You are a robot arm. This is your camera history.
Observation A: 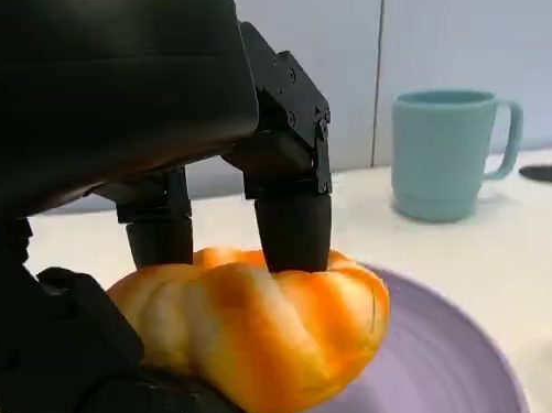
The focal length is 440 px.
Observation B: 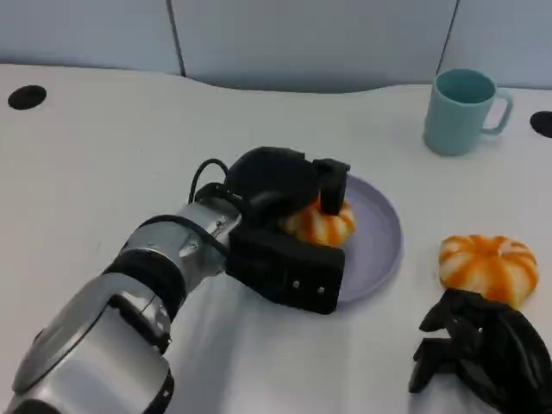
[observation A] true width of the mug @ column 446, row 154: 10 centimetres.
